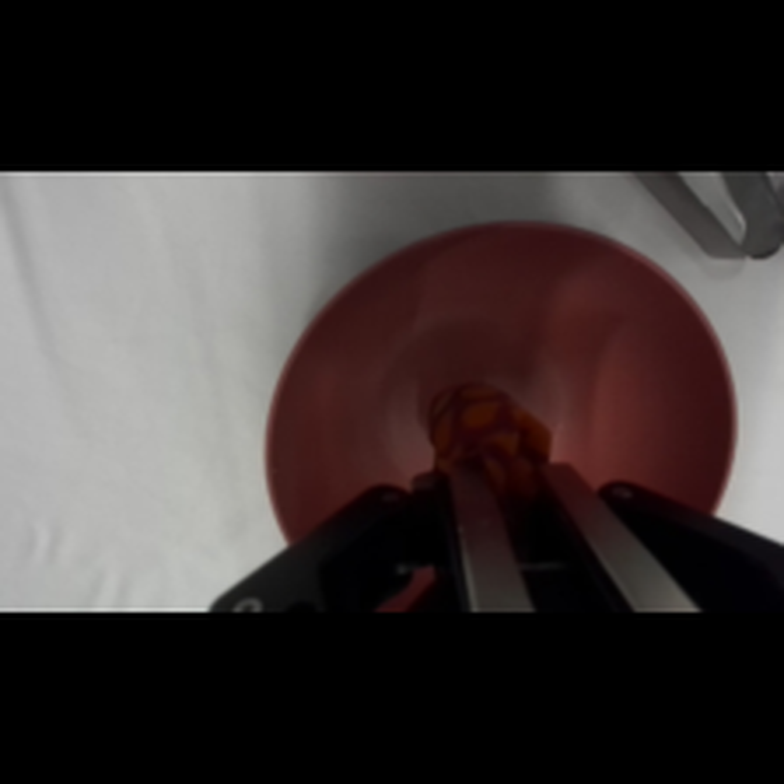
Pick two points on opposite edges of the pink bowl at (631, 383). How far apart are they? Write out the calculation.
True span ≈ 15.8 cm
Opposite edges: (279, 391), (722, 358)
Span in pixels = sqrt((722 - 279)^2 + (391 - 358)^2) = 444 px
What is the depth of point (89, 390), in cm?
21.0
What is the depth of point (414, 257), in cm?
14.4
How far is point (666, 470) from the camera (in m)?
0.182
